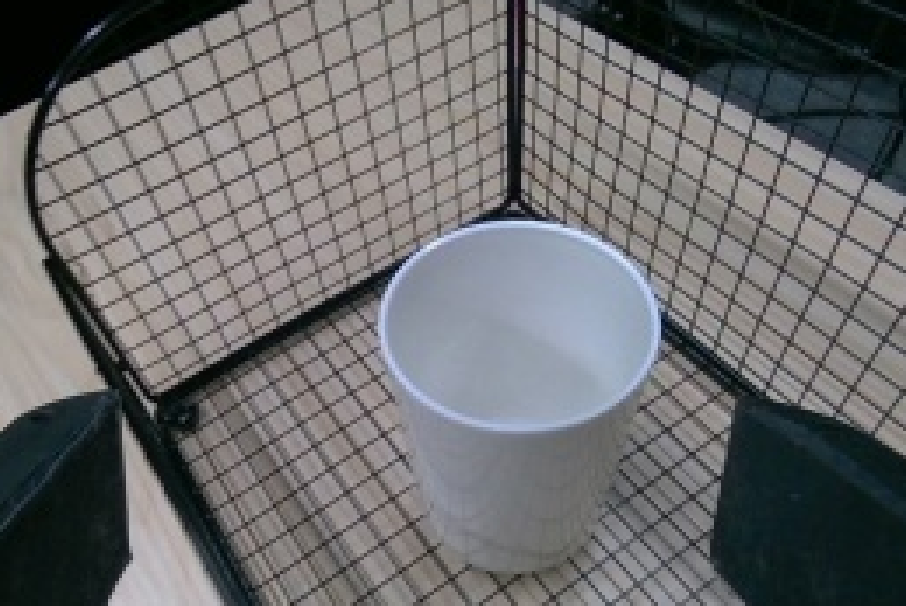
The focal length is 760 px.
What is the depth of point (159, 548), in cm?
30.2
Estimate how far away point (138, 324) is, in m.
0.38
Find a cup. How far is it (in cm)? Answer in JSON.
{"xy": [519, 390], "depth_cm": 26.8}
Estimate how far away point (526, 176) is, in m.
0.39
